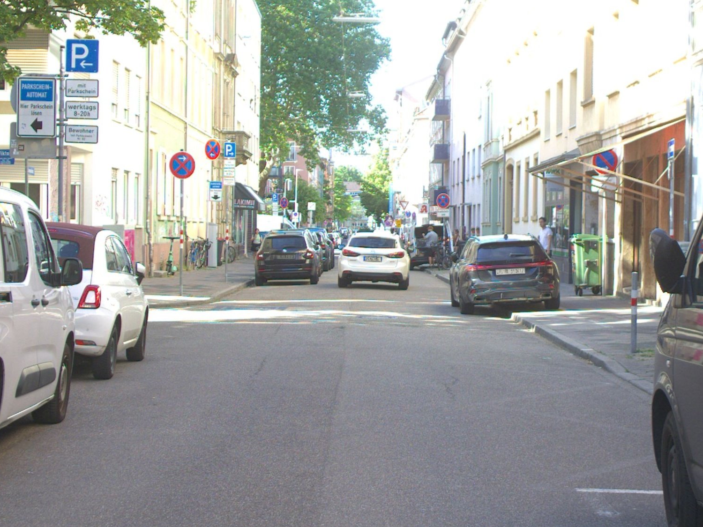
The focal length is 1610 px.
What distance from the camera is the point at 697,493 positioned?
751 cm

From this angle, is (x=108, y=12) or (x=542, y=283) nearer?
(x=542, y=283)

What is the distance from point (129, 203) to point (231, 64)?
83.4ft

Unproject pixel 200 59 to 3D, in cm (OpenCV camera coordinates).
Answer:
(-516, -690, 5485)

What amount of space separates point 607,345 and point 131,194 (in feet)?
72.4

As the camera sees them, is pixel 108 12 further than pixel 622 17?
No

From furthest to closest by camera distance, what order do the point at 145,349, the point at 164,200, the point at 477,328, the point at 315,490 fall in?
the point at 164,200 → the point at 477,328 → the point at 145,349 → the point at 315,490

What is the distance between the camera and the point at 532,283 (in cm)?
2901

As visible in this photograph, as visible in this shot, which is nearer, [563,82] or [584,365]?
[584,365]

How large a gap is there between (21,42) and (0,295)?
1020 inches

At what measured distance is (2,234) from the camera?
9762 mm

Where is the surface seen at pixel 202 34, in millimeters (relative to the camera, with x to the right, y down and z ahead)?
(-5091, -7770, 54999)

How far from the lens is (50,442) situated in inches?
447

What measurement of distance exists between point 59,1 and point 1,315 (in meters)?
21.7

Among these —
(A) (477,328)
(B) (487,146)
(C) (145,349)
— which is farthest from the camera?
(B) (487,146)

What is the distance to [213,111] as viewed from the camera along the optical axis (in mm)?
59328

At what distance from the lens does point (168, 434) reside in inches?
467

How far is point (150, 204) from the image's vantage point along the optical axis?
44672 millimetres

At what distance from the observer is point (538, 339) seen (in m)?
23.3

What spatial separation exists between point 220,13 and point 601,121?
85.6 ft

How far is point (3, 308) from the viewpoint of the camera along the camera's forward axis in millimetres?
9286

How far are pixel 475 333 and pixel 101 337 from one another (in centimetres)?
950

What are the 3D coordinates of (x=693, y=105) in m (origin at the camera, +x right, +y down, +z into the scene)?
(5.96, -2.73, 27.86)
